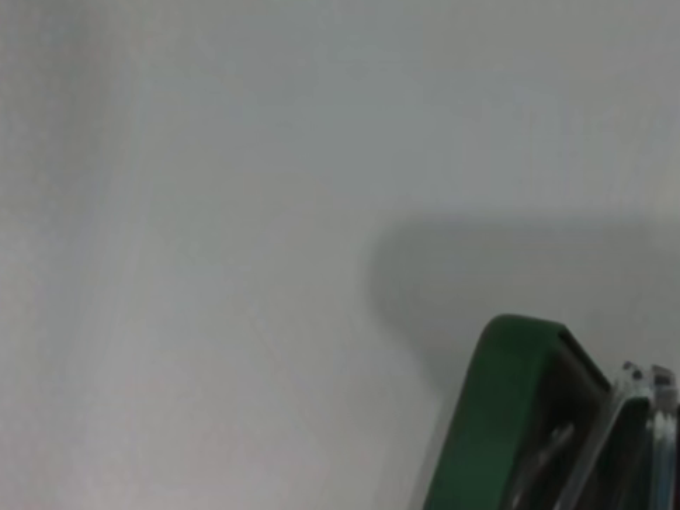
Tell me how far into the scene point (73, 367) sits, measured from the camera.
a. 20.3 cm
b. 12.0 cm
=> a.
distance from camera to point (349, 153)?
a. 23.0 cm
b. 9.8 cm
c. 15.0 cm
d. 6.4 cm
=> a.
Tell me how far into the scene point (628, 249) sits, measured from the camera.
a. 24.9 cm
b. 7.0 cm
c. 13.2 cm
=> a.
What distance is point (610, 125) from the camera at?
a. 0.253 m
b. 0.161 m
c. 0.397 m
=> a.
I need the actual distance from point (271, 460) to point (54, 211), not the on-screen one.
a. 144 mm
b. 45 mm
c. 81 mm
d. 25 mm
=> c.
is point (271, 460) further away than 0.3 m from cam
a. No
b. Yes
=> a.
